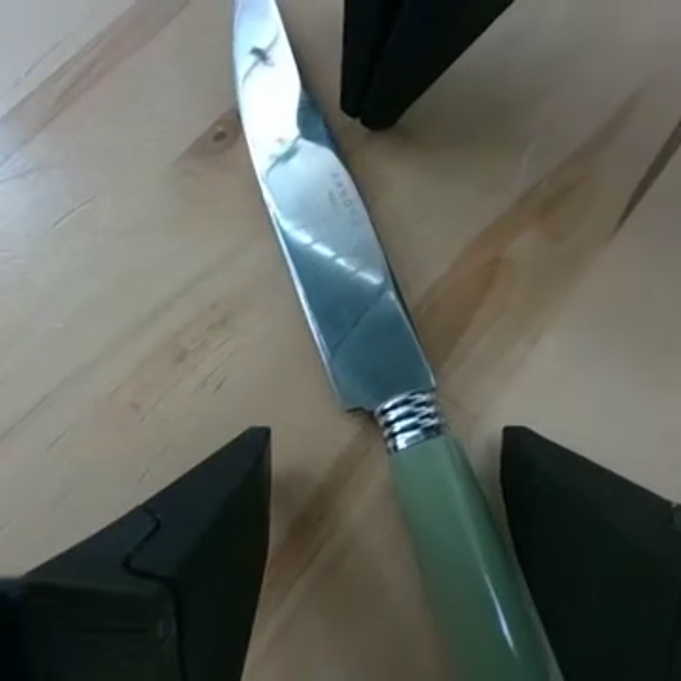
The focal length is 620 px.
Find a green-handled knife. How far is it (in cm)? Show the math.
Pixel: (367, 341)
Opposite edges: (327, 367), (412, 331)
Span in pixels = √((412 − 327)² + (367 − 331)²) = 92 px
Actual span ≈ 1.7 cm
Depth = focal length × actual span ÷ span in pixels = 620 × 1.7 ÷ 92 = 11.5 cm
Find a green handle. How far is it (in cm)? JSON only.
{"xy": [488, 623], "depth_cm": 9.8}
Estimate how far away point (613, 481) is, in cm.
8.2
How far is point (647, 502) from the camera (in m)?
0.075
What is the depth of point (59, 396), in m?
0.121
